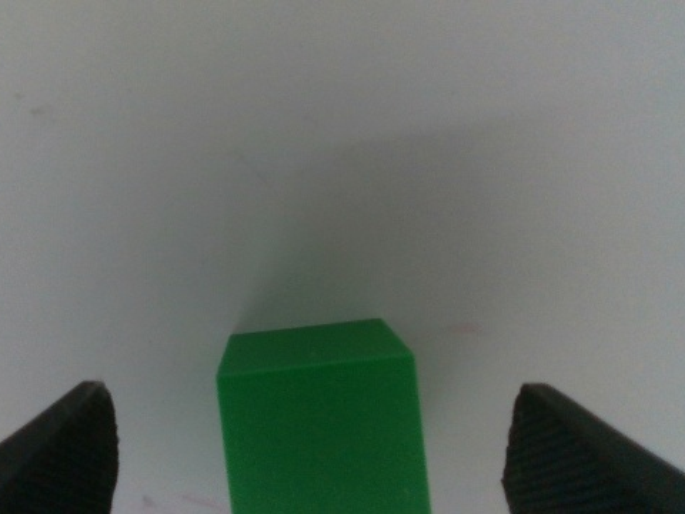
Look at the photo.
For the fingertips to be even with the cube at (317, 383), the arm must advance 36 millimetres.
